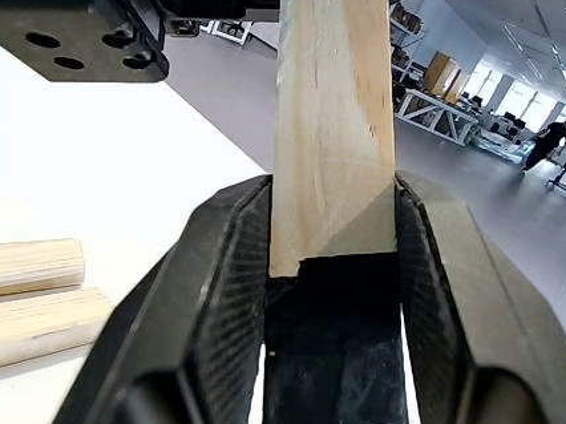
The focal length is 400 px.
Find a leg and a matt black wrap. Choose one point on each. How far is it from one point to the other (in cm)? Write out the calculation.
Leg: pixel (334, 106), depth: about 10.2 cm
Matt black wrap: pixel (331, 338), depth: about 9.1 cm
Offset in the image plane: about 5.4 cm
Depth offset = 10.2 - 9.1 = 1.1 cm
Distance = sqrt(offset in the image plane^2 + depth offset^2) = sqrt(5.4^2 + 1.1^2) = 5.5 cm
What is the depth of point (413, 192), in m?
0.084
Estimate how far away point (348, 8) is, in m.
0.106
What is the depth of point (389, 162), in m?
0.099
